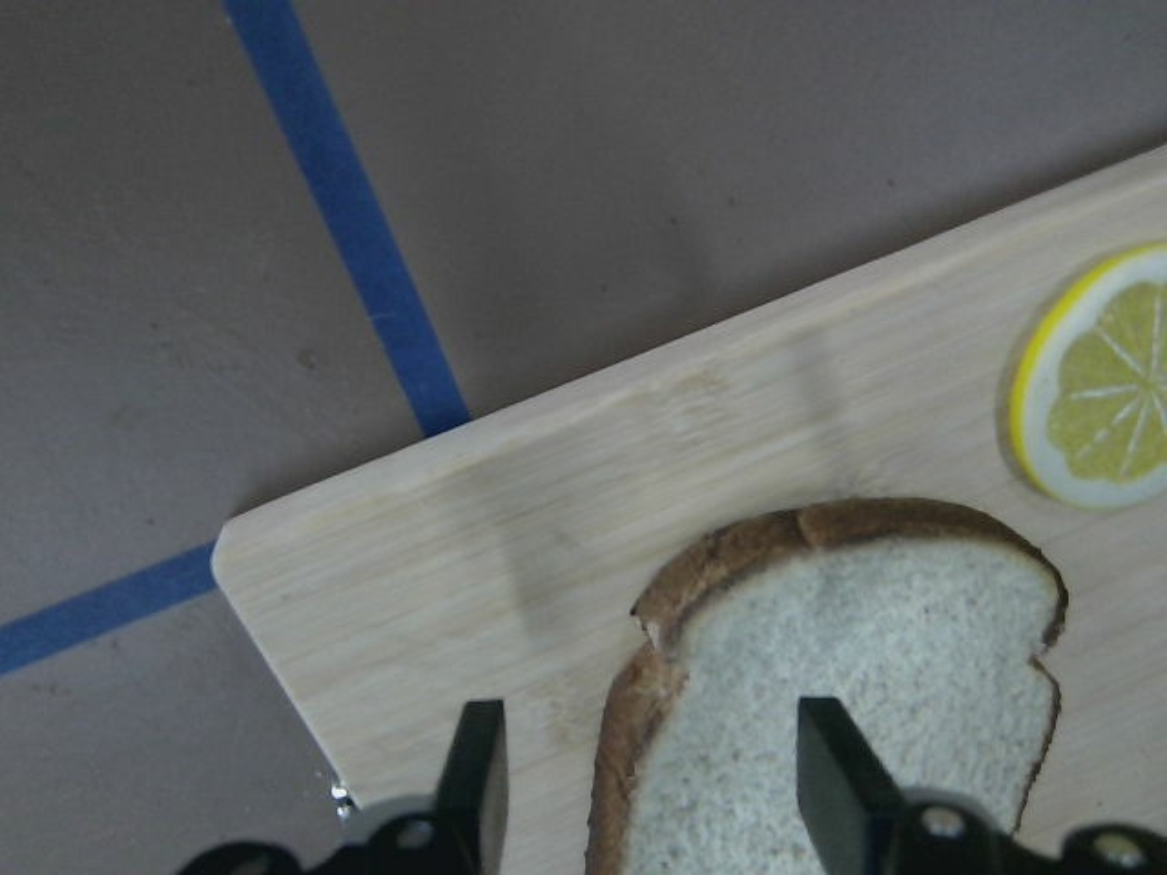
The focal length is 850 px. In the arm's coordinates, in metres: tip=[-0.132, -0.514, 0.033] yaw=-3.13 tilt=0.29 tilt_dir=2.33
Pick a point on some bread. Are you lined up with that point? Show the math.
Bread: pixel (914, 609)
Where the gripper would land: (632, 701)
Error right in the image ≈ 0.058 m
Error up in the image ≈ 0.016 m
Image right, in the arm's axes = (cos(yaw), sin(yaw)) = (cos(-3.13), sin(-3.13)) = (-1.000, -0.012)
Image up, in the arm's axes = (-sin(yaw), cos(yaw)) = (0.012, -1.000)
Move = error right · image right + error up · image up = 0.058 · (-1.000, -0.012) + 0.016 · (0.012, -1.000) = (-0.058, -0.017) m
Goal = tip + move = (-0.132, -0.514) + (-0.058, -0.017) = (-0.190, -0.531) m
Length of the move = √((-0.058)² + (-0.017)²) = 0.060 m
Lined up (within 0.02 m)? 0.060 ≥ 0.02, so no
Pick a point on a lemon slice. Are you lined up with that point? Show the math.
Lemon slice: pixel (1087, 405)
Where the gripper would land: (632, 701)
Error right in the image ≈ 0.097 m
Error up in the image ≈ 0.055 m
Image right, in the arm's axes = (cos(yaw), sin(yaw)) = (cos(-3.13), sin(-3.13)) = (-1.000, -0.012)
Image up, in the arm's axes = (-sin(yaw), cos(yaw)) = (0.012, -1.000)
Move = error right · image right + error up · image up = 0.097 · (-1.000, -0.012) + 0.055 · (0.012, -1.000) = (-0.096, -0.056) m
Goal = tip + move = (-0.132, -0.514) + (-0.096, -0.056) = (-0.228, -0.570) m
Length of the move = √((-0.096)² + (-0.056)²) = 0.111 m
Lined up (within 0.02 m)? 0.111 ≥ 0.02, so no
